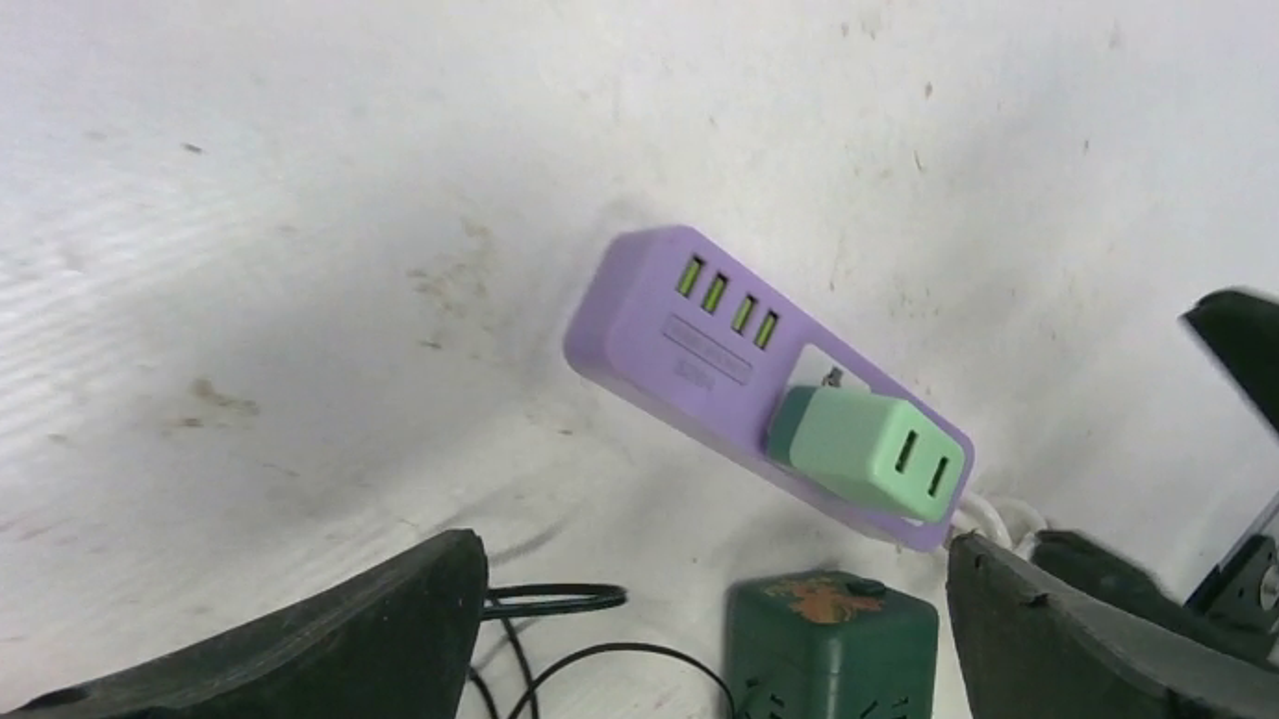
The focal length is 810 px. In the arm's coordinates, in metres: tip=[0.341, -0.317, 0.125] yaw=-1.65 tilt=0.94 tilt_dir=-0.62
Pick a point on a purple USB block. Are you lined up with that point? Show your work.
Purple USB block: at (688, 338)
Where the gripper would land if lowered straight down: (511, 471)
Offset right in the image ~ 0.043 m
Offset up in the image ~ 0.041 m
Image right, in the arm's axes = (cos(yaw), sin(yaw)) = (cos(-1.65), sin(-1.65)) = (-0.079, -0.997)
Image up, in the arm's axes = (-sin(yaw), cos(yaw)) = (0.997, -0.079)
Move = offset right * image right + offset up * image up = 0.043 * (-0.079, -0.997) + 0.041 * (0.997, -0.079) = (0.037, -0.046) m
Goal = tip + move = (0.341, -0.317) + (0.037, -0.046) = (0.378, -0.363) m
Length of the move = sqrt(0.037**2 + (-0.046)**2) = 0.059 m
Lined up (within 0.02 m)? 0.059 >= 0.02, so no
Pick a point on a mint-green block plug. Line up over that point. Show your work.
Mint-green block plug: at (857, 440)
Where the gripper would land if lowered straight down: (511, 471)
Offset right in the image ~ 0.074 m
Offset up in the image ~ 0.012 m
Image right, in the arm's axes = (cos(yaw), sin(yaw)) = (cos(-1.65), sin(-1.65)) = (-0.079, -0.997)
Image up, in the arm's axes = (-sin(yaw), cos(yaw)) = (0.997, -0.079)
Move = offset right * image right + offset up * image up = 0.074 * (-0.079, -0.997) + 0.012 * (0.997, -0.079) = (0.006, -0.075) m
Goal = tip + move = (0.341, -0.317) + (0.006, -0.075) = (0.347, -0.392) m
Length of the move = sqrt(0.006**2 + (-0.075)**2) = 0.075 m
Lined up to begin with (within 0.02 m)? 0.075 >= 0.02, so no
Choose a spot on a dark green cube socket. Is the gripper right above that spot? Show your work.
Dark green cube socket: at (829, 671)
Where the gripper would land if lowered straight down: (511, 471)
Offset right in the image ~ 0.081 m
Offset up in the image ~ -0.063 m
Image right, in the arm's axes = (cos(yaw), sin(yaw)) = (cos(-1.65), sin(-1.65)) = (-0.079, -0.997)
Image up, in the arm's axes = (-sin(yaw), cos(yaw)) = (0.997, -0.079)
Move = offset right * image right + offset up * image up = 0.081 * (-0.079, -0.997) + (-0.063) * (0.997, -0.079) = (-0.069, -0.076) m
Goal = tip + move = (0.341, -0.317) + (-0.069, -0.076) = (0.272, -0.393) m
Length of the move = sqrt((-0.069)**2 + (-0.076)**2) = 0.103 m
Lined up (within 0.02 m)? 0.103 >= 0.02, so no
